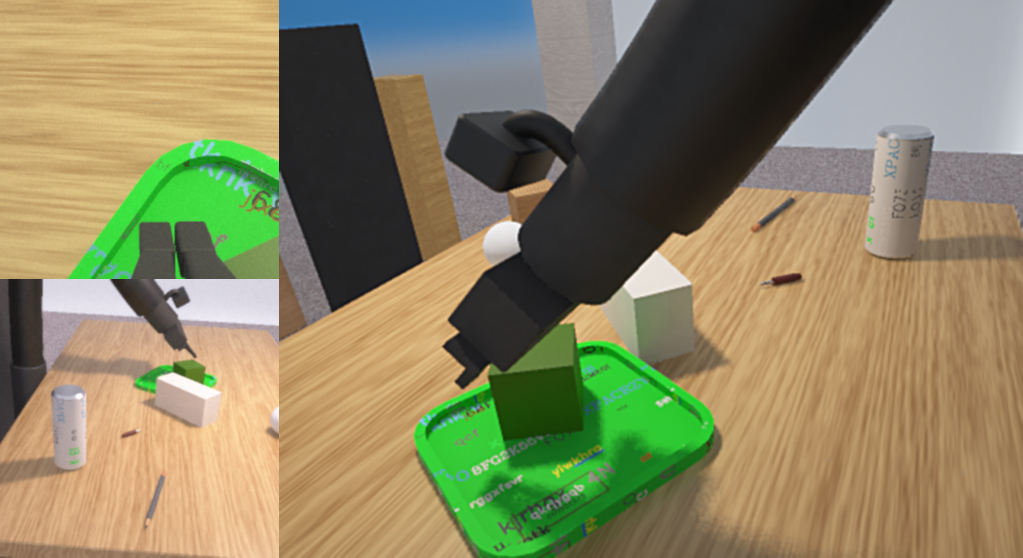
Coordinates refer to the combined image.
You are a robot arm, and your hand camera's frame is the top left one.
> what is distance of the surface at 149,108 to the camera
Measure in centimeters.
Somewhere near 23.1 cm.
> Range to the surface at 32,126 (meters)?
Roughly 0.234 m.
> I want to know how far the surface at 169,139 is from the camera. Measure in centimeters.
Depth: 22.1 cm.
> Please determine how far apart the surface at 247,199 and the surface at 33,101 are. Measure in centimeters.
11.2 cm or so.
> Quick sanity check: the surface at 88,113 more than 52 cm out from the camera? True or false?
False
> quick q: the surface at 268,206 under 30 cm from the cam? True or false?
True
